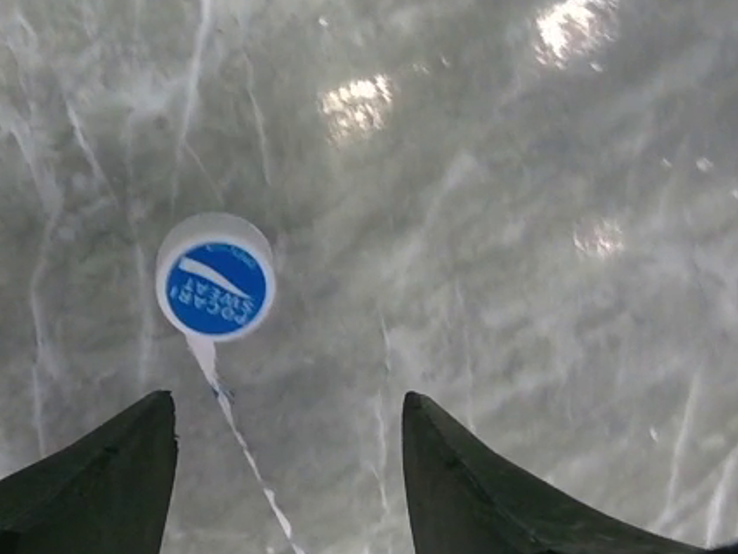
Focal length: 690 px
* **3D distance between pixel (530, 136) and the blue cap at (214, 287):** 9 centimeters
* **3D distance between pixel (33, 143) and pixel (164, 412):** 8 centimeters
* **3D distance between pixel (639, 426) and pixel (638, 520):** 4 centimeters
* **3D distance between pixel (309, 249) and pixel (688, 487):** 16 centimeters
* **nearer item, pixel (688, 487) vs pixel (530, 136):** Pixel (530, 136)
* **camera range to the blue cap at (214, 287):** 17 centimeters
